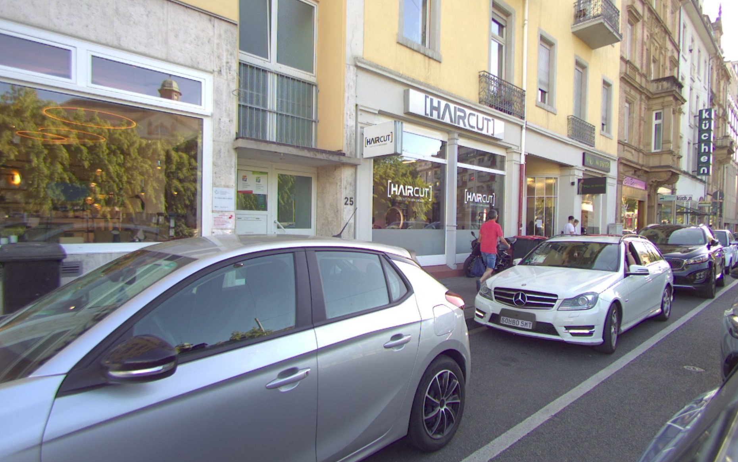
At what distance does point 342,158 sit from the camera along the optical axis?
7422 mm

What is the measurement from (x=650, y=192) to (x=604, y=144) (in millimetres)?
7147

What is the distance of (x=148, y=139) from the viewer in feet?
30.5

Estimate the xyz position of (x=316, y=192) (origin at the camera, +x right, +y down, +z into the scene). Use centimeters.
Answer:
(-114, -78, 833)

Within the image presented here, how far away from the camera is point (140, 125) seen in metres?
9.55

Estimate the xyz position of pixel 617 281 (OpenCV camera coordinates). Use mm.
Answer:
(3216, 629, 5164)

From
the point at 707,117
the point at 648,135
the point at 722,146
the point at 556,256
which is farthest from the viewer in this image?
the point at 722,146

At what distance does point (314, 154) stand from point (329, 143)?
108cm

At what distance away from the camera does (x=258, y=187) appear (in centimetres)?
742

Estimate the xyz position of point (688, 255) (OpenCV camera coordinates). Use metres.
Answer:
(7.05, 0.53, 8.83)

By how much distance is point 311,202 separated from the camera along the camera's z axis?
8272mm

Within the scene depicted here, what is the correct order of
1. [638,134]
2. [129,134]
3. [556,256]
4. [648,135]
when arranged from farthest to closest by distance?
[648,135]
[638,134]
[129,134]
[556,256]

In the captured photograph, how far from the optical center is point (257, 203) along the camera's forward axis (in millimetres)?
7435

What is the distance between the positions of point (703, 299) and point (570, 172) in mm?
7755

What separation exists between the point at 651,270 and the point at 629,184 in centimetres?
1639

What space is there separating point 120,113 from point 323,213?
3.87 metres

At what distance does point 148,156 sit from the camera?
9.25 metres

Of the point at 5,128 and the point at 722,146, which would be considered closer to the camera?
the point at 5,128

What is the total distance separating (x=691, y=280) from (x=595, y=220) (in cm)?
990

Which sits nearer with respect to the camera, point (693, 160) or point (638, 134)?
point (638, 134)

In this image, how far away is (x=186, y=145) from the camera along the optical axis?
7144mm

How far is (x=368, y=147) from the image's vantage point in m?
7.87

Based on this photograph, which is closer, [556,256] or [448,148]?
[556,256]
